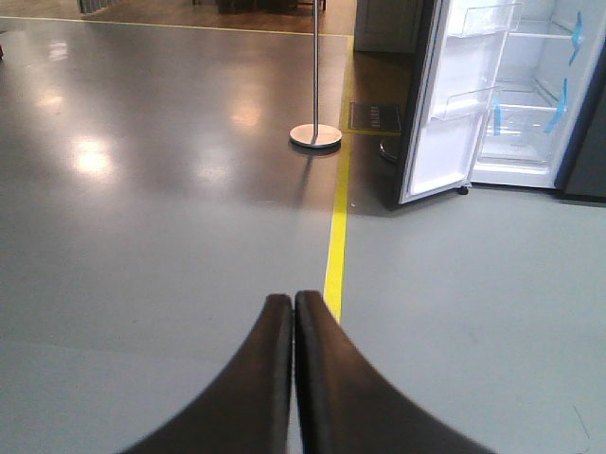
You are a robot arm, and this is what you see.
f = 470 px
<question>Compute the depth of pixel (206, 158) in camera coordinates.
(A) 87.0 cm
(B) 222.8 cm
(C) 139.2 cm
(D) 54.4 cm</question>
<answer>B</answer>
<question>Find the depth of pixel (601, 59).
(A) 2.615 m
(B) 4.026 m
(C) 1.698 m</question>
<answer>C</answer>
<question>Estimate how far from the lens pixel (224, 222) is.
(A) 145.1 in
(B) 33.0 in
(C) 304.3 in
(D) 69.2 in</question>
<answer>D</answer>
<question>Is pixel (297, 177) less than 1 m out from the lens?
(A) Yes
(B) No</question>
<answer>B</answer>
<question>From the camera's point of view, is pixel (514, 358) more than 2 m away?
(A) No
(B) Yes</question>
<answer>A</answer>
